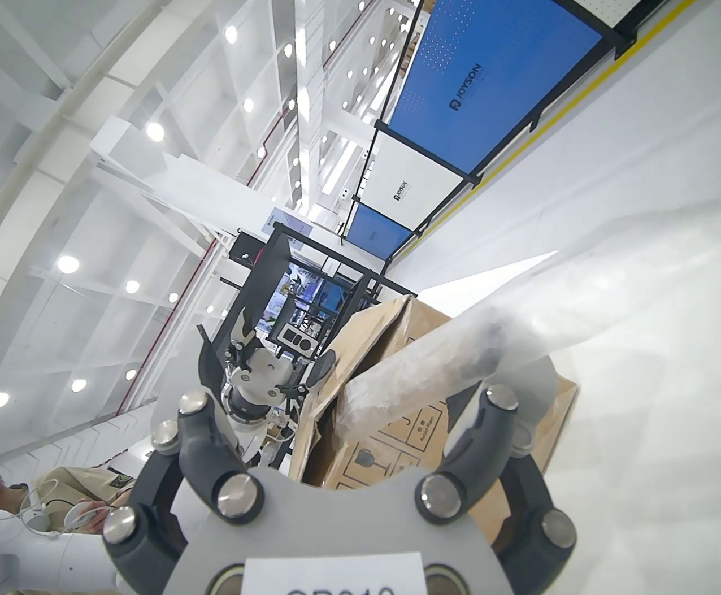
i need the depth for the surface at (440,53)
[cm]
144.3 centimetres
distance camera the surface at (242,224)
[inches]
137.9 inches
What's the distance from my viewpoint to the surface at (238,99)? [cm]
408.7 centimetres
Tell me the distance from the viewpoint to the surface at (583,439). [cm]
19.1 centimetres
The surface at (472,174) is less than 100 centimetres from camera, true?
no
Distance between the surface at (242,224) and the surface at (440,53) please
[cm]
291.4 centimetres
